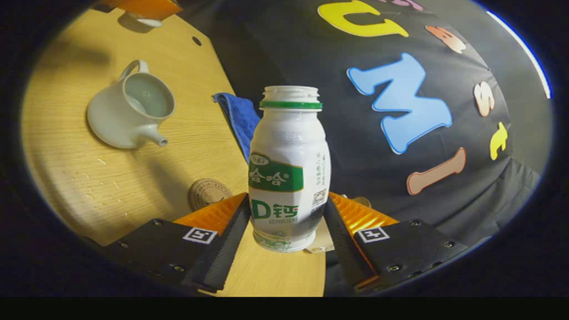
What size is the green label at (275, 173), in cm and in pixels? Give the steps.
True size ≈ 3.4 cm
Edge pixels: (248, 169), (302, 177)
Apparent size = sqrt((302 - 248)^2 + (177 - 169)^2) = 55 px
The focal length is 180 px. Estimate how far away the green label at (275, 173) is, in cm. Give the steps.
Depth = focal length * true size / apparent size = 180 * 3.4 / 55 = 11.1 cm
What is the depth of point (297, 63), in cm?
52.4
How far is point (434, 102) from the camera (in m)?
0.41
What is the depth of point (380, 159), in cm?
46.7
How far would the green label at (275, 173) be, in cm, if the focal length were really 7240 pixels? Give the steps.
Depth = focal length * true size / apparent size = 7240 * 3.4 / 55 = 447.6 cm
